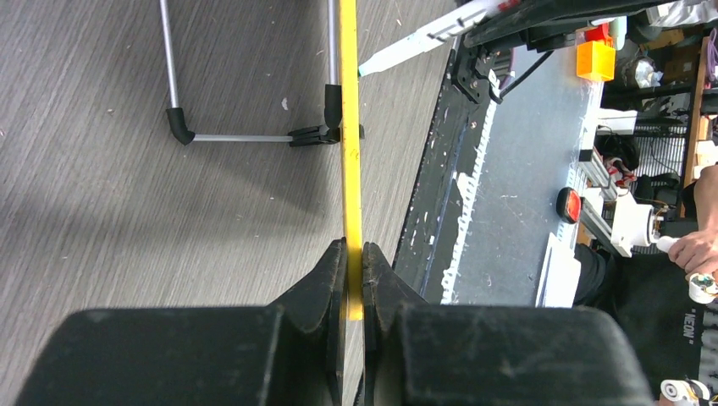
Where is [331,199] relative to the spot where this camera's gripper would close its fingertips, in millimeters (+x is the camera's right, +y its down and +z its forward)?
(-24, -24, 211)

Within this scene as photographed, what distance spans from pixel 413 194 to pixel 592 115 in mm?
687

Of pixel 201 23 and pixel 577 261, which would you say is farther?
pixel 577 261

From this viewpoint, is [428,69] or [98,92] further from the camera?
[428,69]

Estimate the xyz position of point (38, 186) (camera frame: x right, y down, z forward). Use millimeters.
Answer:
(-189, -11, 213)

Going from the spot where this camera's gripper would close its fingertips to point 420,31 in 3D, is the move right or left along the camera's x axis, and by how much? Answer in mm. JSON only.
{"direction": "right", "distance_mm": 29}

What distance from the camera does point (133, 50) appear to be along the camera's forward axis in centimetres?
24.1

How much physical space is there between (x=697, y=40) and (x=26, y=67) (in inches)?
159.33

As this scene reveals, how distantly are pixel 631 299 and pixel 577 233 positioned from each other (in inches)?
13.79

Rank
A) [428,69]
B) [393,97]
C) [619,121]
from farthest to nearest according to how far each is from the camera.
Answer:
[619,121] > [428,69] > [393,97]

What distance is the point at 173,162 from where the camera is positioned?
0.26 metres

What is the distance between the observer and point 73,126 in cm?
22.3

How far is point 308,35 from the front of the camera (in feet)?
1.09

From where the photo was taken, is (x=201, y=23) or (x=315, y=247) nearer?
(x=201, y=23)

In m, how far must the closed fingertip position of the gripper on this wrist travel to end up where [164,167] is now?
0.18

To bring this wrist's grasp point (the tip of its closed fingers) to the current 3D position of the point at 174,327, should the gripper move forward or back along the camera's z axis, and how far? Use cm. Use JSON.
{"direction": "back", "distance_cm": 11.7}

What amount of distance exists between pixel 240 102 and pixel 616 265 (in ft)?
3.80

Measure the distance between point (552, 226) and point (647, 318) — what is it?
1.586 feet

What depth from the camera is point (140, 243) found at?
0.822 feet

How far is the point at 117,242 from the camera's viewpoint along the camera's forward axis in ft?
0.79

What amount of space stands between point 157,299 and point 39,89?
150 mm

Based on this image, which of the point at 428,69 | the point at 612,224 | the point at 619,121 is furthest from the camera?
the point at 619,121

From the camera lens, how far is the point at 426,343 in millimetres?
32

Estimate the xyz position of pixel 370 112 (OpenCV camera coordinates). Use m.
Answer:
(0.013, -0.099, 0.389)

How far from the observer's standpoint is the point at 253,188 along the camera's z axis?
0.30 meters

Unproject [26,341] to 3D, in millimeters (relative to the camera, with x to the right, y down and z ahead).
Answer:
(-196, 80, 214)

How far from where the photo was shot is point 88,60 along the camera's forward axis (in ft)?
0.74
